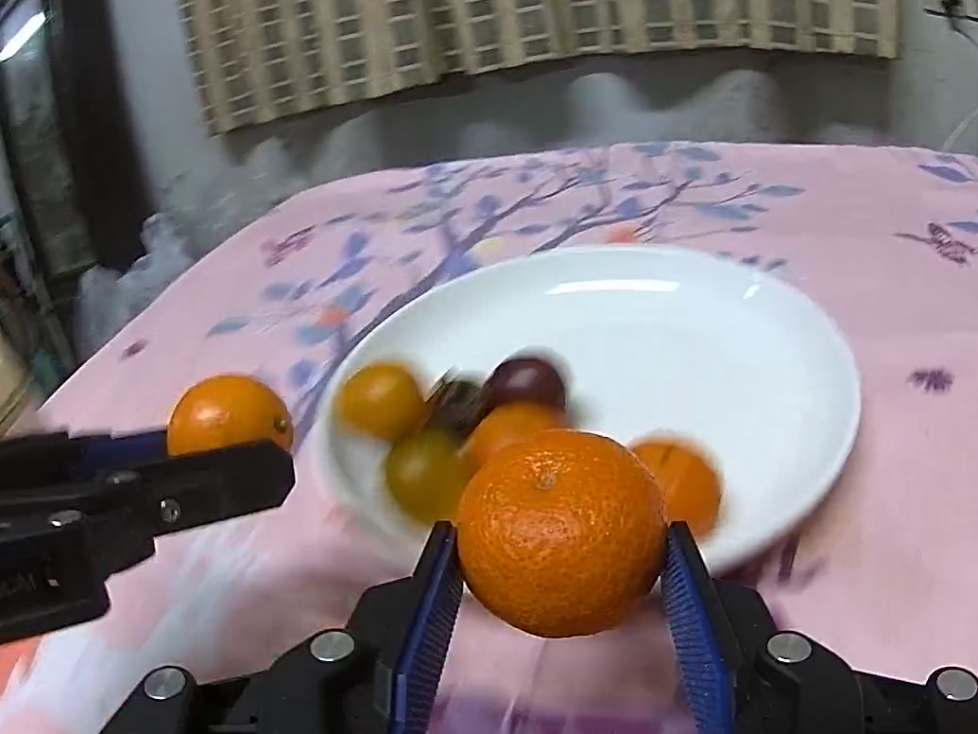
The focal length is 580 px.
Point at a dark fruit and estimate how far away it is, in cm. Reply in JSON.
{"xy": [524, 379], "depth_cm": 25.6}
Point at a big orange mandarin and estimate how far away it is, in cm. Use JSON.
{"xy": [561, 520], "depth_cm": 10.6}
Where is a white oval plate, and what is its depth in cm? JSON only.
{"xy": [693, 345], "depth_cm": 31.5}
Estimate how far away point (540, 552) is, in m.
0.103
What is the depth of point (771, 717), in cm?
6.7
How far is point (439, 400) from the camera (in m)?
0.263
